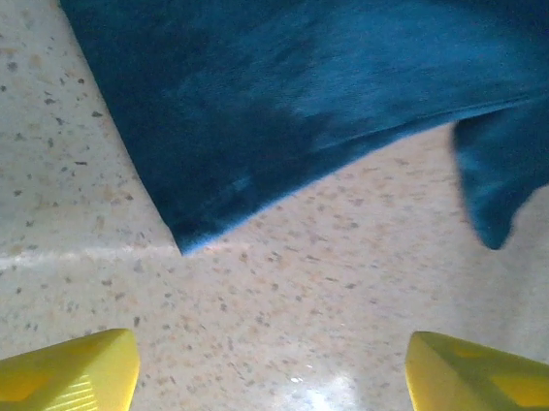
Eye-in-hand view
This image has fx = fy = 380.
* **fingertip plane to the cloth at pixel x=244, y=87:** 0.054 m.
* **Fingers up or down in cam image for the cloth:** Up.
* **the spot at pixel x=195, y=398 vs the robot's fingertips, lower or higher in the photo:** Lower.
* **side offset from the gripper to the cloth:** 0.009 m to the left.
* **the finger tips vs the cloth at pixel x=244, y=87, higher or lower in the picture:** Lower.
